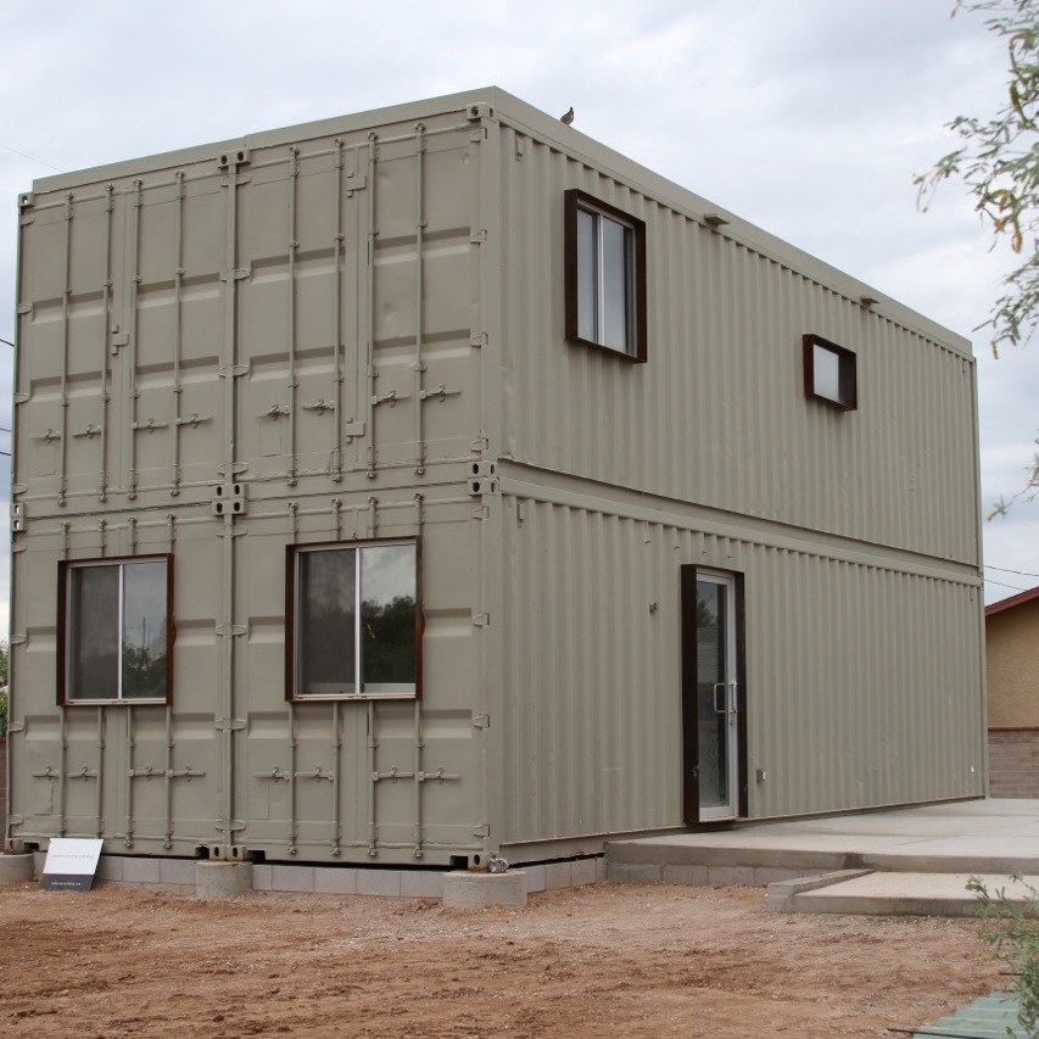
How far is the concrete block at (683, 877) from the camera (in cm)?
1173.4
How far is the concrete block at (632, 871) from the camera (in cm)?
1187.5
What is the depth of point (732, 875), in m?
11.562
